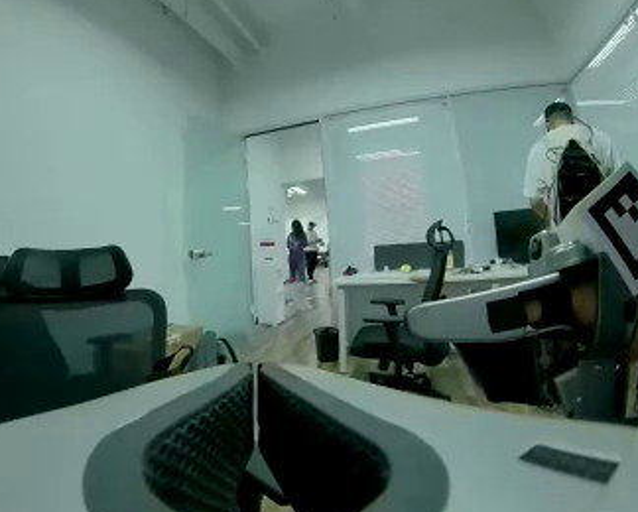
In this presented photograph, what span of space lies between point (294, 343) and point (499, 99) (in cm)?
329.0

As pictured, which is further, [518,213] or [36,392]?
[518,213]

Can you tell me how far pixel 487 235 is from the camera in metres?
2.671

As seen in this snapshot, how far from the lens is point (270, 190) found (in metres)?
3.940

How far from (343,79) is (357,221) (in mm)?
1548

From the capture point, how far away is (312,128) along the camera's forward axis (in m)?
3.639

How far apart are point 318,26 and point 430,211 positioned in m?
2.481

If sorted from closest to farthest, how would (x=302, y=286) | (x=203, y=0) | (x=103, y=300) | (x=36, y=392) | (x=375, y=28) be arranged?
(x=36, y=392)
(x=103, y=300)
(x=203, y=0)
(x=375, y=28)
(x=302, y=286)

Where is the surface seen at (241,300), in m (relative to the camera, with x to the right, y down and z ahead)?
(-0.839, 0.500, 3.196)

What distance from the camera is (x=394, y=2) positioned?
8.880 ft

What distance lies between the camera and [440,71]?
105.34 inches

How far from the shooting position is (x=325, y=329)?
2.833 meters

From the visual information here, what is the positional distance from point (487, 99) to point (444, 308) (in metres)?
3.255

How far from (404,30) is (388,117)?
3.367 ft

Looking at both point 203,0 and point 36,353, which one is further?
point 203,0

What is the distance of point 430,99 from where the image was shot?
2756mm

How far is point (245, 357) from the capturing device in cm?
292.3

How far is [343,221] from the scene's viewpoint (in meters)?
3.066

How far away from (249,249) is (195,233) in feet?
2.782

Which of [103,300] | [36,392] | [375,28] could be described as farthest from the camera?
[375,28]

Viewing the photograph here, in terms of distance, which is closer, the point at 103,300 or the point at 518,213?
the point at 103,300

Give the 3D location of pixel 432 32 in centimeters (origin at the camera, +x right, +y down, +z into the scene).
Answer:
(130.8, -228.5, 264.7)

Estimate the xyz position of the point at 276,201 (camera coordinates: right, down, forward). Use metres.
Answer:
(-0.580, -0.758, 4.094)
